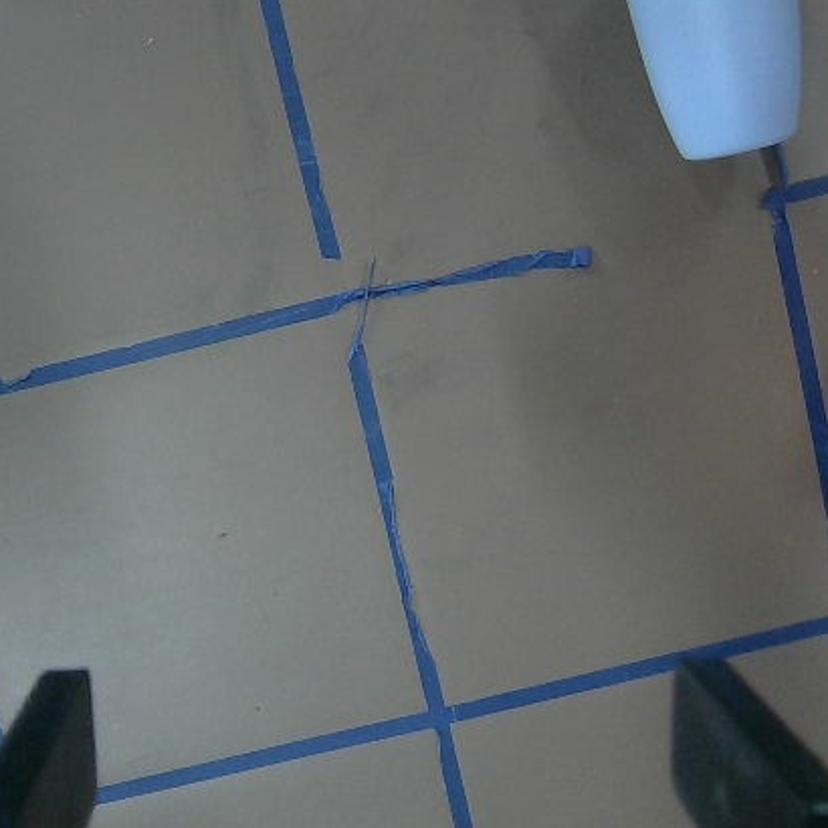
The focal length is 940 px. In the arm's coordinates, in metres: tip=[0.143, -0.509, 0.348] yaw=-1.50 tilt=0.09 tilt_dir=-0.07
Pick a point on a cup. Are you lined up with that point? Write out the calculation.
Cup: at (713, 1)
Spot straight below the gripper: (328, 441)
Gap right in the picture ≈ 0.178 m
Gap up in the picture ≈ 0.205 m
Picture right, in the arm's axes = (cos(yaw), sin(yaw)) = (cos(-1.50), sin(-1.50)) = (0.071, -0.997)
Picture up, in the arm's axes = (-sin(yaw), cos(yaw)) = (0.997, 0.071)
Move = gap right × picture right + gap up × picture up = 0.178 × (0.071, -0.997) + 0.205 × (0.997, 0.071) = (0.217, -0.163) m
New position = tip + move = (0.143, -0.509) + (0.217, -0.163) = (0.360, -0.672) m
Length of the move = √(0.217² + (-0.163)²) = 0.271 m
Lined up (within 0.02 m)? 0.271 ≥ 0.02, so no
